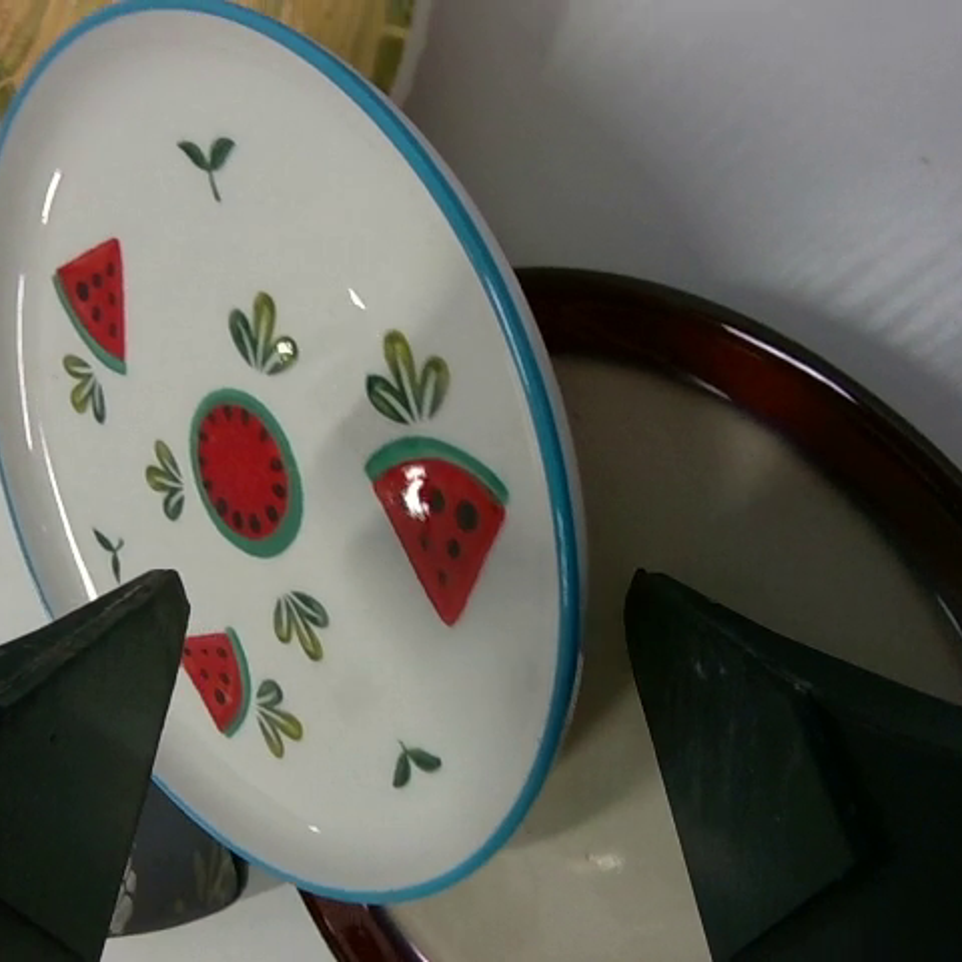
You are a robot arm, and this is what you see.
quick check: the white plate near (201, 179) left or right of the tool tip
(a) right
(b) left
-> (b) left
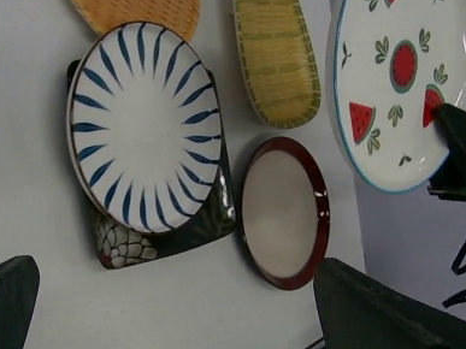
quick check: the striped plate near (142, 107) left or right of the tool tip
(a) right
(b) left
-> (b) left
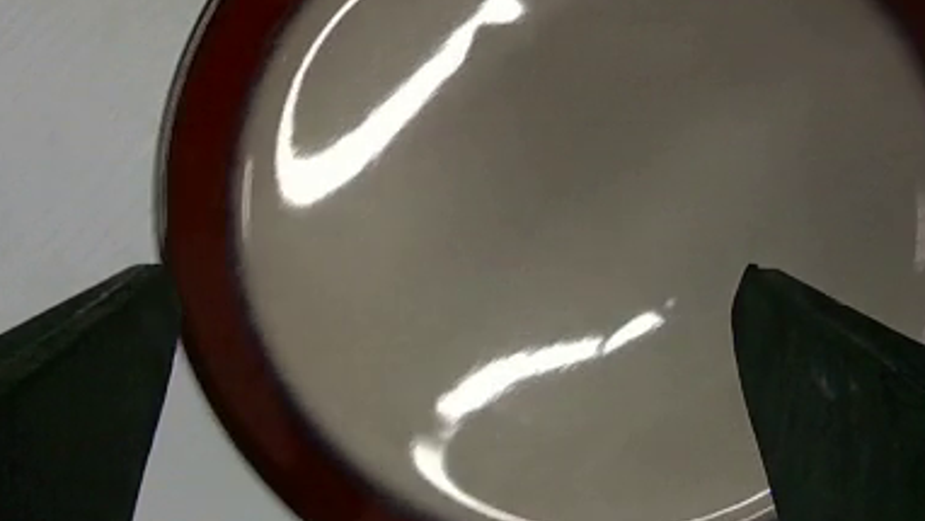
quick check: the red-rimmed plate near (572, 52) left or right of the tool tip
(a) left
(b) right
-> (b) right
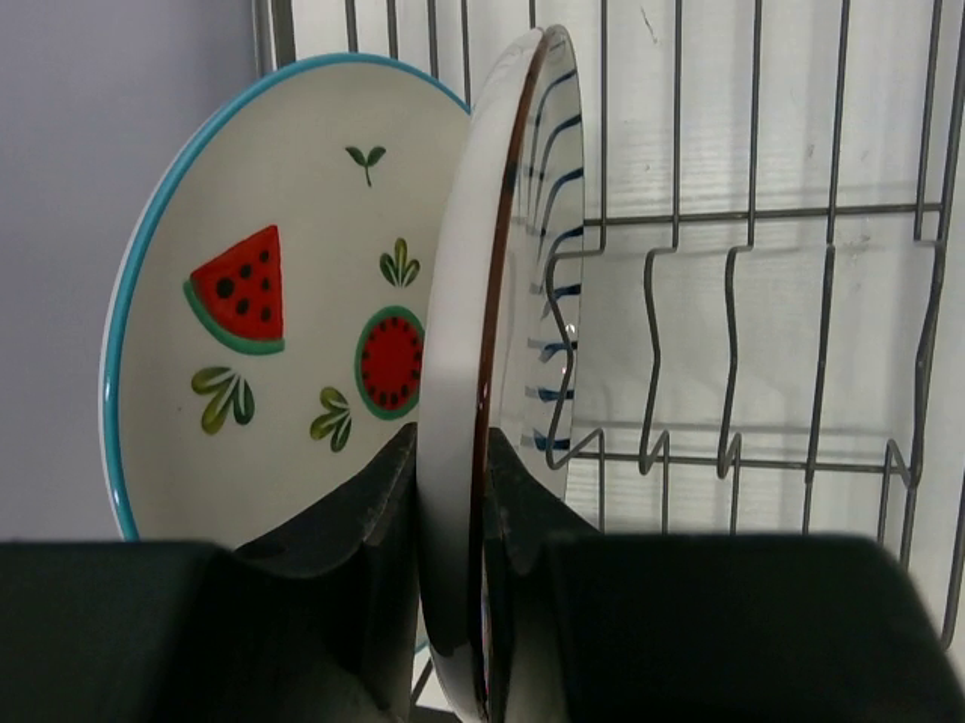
quick check: the rack near (732, 448) left or right of the tool tip
(a) right
(b) left
-> (a) right
